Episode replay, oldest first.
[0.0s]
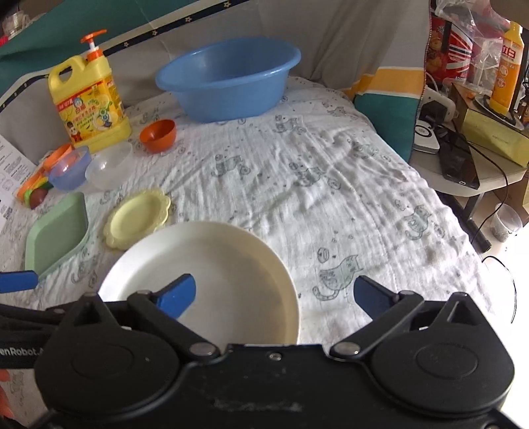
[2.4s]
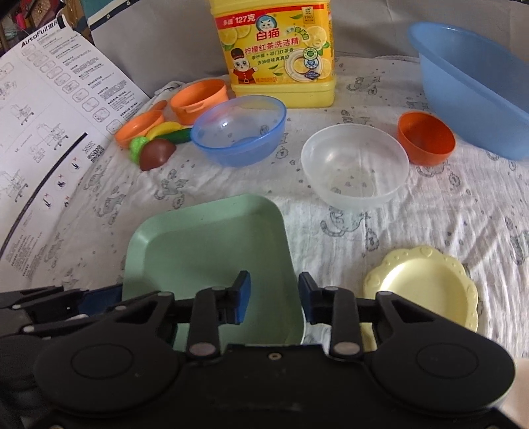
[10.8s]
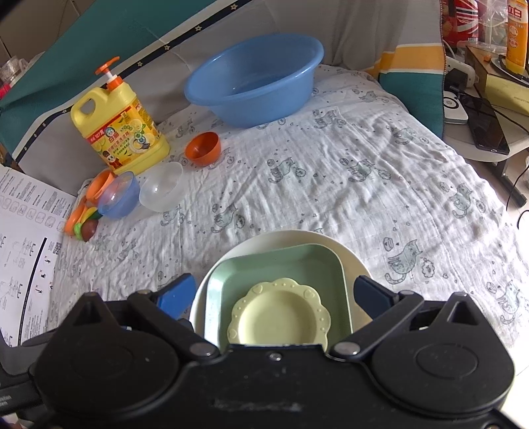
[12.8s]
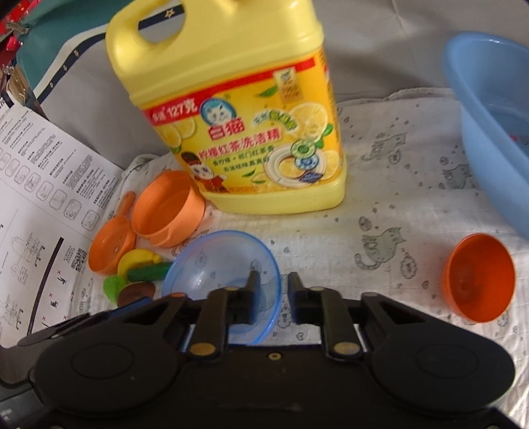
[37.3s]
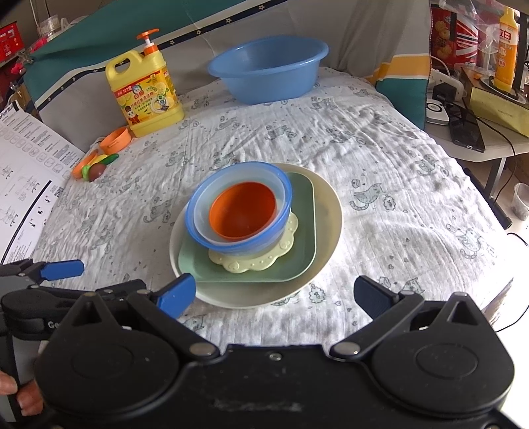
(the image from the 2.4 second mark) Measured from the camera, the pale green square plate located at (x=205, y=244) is 19 cm away.
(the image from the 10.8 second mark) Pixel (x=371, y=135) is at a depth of 33 cm.
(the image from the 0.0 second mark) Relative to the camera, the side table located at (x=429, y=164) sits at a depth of 37 cm.
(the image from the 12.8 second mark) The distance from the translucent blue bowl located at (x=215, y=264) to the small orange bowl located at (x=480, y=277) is 22 cm.
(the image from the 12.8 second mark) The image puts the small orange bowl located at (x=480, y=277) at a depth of 14 cm.
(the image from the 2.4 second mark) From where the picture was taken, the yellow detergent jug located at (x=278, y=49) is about 25 cm away.
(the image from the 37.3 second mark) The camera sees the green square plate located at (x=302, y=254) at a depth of 22 cm.
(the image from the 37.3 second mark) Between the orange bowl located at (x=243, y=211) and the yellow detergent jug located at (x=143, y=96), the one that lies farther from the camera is the yellow detergent jug.
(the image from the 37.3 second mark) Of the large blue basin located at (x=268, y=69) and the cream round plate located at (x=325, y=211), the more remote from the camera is the large blue basin.
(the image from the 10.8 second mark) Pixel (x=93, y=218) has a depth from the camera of 45 cm.
